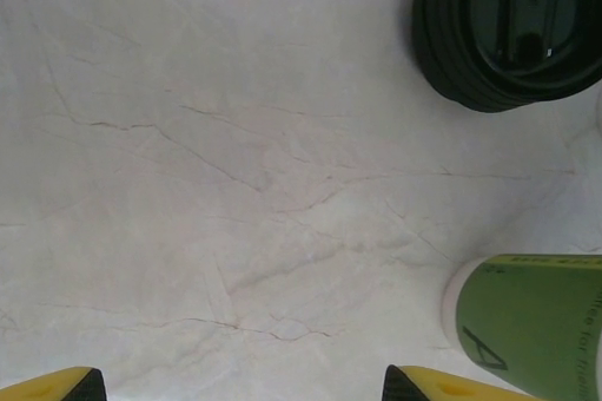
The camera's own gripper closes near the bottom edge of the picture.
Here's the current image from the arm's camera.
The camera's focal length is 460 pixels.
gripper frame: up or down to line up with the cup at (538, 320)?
down

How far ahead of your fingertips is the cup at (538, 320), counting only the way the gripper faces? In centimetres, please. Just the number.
9.0

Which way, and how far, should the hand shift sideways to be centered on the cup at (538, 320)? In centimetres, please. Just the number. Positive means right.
12.8

